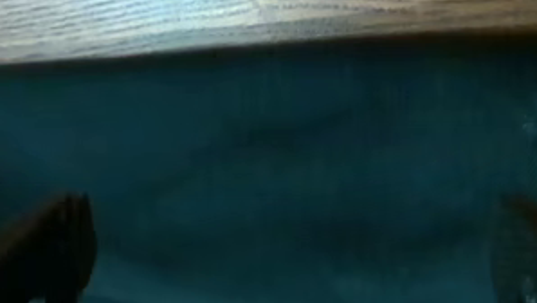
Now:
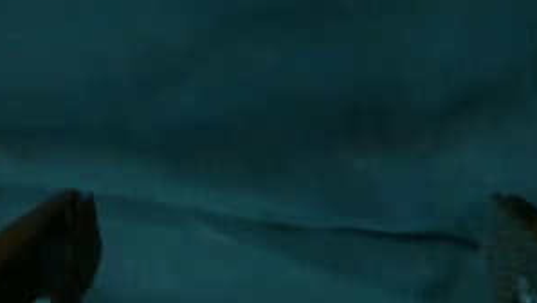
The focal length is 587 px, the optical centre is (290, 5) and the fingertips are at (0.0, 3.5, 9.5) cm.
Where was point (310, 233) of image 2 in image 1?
out of view
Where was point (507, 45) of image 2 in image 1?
[481, 182]
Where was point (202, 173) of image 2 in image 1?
[192, 281]
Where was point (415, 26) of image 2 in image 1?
[399, 156]
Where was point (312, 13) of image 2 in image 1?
[305, 137]
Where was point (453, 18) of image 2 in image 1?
[433, 153]
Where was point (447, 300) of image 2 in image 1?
out of view
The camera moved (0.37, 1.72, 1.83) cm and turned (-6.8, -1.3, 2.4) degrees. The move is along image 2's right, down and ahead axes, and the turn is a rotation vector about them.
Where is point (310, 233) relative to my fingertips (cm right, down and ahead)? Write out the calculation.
Same point in image 1: out of view, so can't triangulate
Estimated depth: about 20.7 cm
Right of the camera = (x - centre x) * depth / focal length = (310 - 290) * 20.7 / 587 = 0.7 cm
Down from the camera = (y - centre y) * depth / focal length = (233 - 5) * 20.7 / 587 = 8.0 cm
From the fingertips = (right, down, depth) - fingertips = (0.7, 8.0, 20.7) - (0.0, 3.5, 9.5) = (0.7, 4.5, 11.2) cm
Would closing now pinch that exact spot? no
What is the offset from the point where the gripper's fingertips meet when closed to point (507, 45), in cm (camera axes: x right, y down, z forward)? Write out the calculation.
Same point in image 1: (481, 182)
Lens distortion: small
Corrected for the turn = (481, 182) rotated by (6.8, 1.3, -2.4) degrees = (496, 101)
Disparity in y = 101 - 45 = 56 px
Pixels from centre = 101 - 5 = 96 px
Depth = (focal length * move down - pixels from centre * move ahead) / disparity = (587 * 1.72 - 96 * 1.83) / 56 = (1009.64 - 175.68) / 56 = 833.96 / 56 = 14.9 cm
Right of the camera = (x - centre x) * depth / focal length = (507 - 290) * 14.9 / 587 = 5.5 cm
Down from the camera = (y - centre y) * depth / focal length = (45 - 5) * 14.9 / 587 = 1.0 cm
From the fingertips = (right, down, depth) - fingertips = (5.5, 1.0, 14.9) - (0.0, 3.5, 9.5) = (5.5, -2.5, 5.4) cm
Would closing now pinch that exact spot? no
